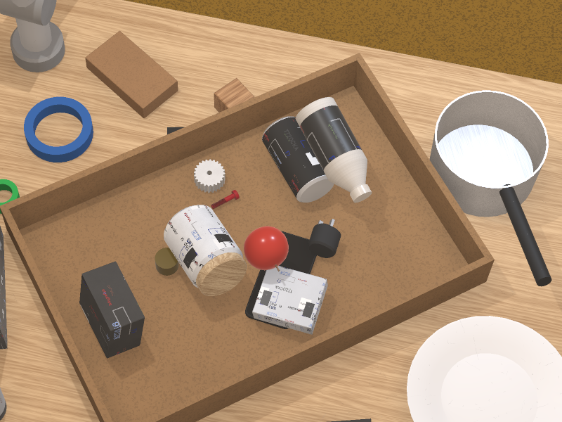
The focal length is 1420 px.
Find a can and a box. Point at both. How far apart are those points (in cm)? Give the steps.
Can: pixel (296, 160), depth ≈ 212.4 cm
Box: pixel (290, 299), depth ≈ 203.9 cm
Gap in the image plane ≈ 20.3 cm
Depth gap = 212.4 − 203.9 = 8.5 cm
Total distance = √(gap in the image plane² + depth gap²) = √(20.3² + 8.5²) = 22.0 cm
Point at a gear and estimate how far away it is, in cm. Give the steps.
Pixel: (209, 176)
Opposite edges: (209, 160), (209, 192)
Span in pixels = 192 − 160 = 32 px
True span ≈ 5.0 cm
Depth = focal length × true span / span in pixels = 1420 × 5.0 / 32 = 221.9 cm
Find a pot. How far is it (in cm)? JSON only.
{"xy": [493, 157], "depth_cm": 220.8}
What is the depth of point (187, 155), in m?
2.190
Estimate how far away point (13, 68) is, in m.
2.264
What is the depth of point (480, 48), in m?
2.354
